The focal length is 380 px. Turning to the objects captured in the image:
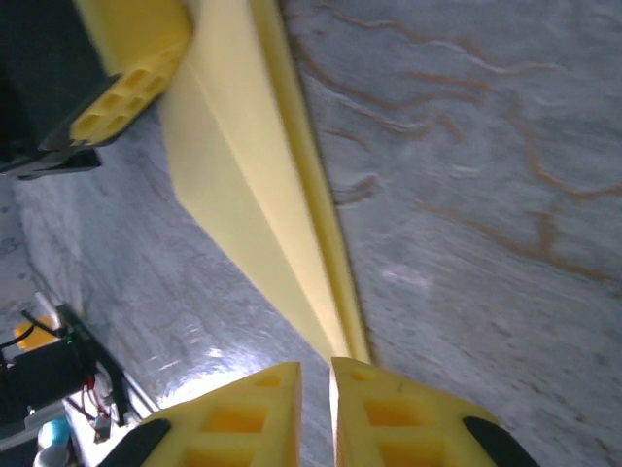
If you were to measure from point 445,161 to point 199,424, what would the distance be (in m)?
0.076

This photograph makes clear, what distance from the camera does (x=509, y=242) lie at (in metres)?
0.084

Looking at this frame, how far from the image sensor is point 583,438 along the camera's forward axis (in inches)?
3.23

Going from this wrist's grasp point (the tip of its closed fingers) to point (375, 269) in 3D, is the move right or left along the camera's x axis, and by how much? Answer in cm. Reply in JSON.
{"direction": "right", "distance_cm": 1.8}

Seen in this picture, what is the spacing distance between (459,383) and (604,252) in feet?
0.163

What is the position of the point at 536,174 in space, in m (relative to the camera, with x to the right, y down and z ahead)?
(0.046, -0.012, 0.077)

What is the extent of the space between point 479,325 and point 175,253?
16.5 centimetres

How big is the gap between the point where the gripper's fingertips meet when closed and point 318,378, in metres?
0.055

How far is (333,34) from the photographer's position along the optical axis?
104 millimetres

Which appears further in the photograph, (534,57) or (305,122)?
(305,122)

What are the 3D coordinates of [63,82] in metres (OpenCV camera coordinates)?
(-0.083, -0.051, 0.126)

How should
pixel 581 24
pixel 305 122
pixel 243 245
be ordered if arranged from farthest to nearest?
1. pixel 243 245
2. pixel 305 122
3. pixel 581 24

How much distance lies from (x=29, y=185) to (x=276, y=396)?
54.5cm

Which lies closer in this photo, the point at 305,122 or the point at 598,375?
the point at 598,375

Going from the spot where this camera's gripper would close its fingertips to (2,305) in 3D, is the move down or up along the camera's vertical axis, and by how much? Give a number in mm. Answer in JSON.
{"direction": "down", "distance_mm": 85}

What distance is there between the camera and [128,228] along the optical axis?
0.829 feet

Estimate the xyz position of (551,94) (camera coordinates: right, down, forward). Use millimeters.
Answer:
(46, -27, 72)

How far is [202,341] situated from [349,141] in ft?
0.500

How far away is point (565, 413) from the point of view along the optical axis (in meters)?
0.084

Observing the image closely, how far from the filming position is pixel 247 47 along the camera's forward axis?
0.415ft

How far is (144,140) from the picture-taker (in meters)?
0.205

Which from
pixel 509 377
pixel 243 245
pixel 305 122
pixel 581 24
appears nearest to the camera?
pixel 581 24

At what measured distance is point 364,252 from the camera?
11.4cm

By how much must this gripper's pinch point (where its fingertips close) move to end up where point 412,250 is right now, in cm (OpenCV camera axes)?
(2.6, -3.1, 0.9)

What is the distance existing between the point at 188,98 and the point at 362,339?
122 millimetres

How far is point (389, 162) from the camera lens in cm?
10.1

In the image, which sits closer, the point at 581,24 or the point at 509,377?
the point at 581,24
